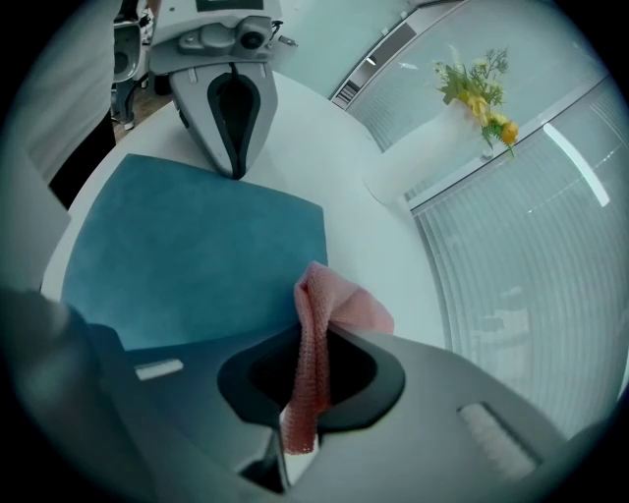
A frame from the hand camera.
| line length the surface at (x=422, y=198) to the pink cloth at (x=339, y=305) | 46 centimetres |
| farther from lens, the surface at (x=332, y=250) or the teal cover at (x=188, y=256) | the surface at (x=332, y=250) |
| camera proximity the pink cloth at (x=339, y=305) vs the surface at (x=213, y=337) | the surface at (x=213, y=337) |
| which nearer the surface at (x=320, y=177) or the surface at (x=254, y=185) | the surface at (x=254, y=185) |
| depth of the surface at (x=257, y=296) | 10 centimetres |
